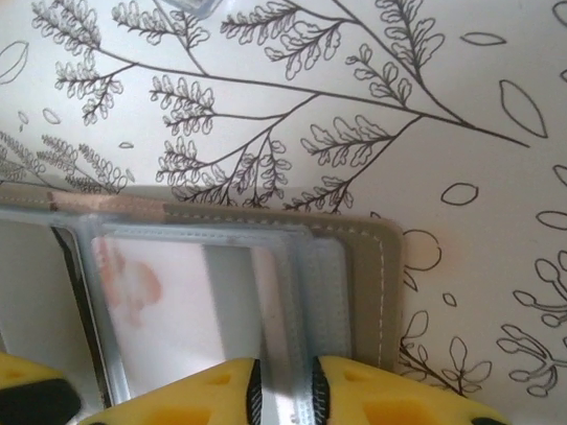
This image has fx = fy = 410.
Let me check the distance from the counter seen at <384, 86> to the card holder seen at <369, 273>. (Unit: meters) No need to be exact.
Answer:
0.04 meters
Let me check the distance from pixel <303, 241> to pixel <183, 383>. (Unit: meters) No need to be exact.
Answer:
0.04 meters
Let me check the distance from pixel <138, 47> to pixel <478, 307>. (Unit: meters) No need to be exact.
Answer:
0.09 meters
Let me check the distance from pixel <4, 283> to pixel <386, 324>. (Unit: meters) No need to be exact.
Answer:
0.13 meters
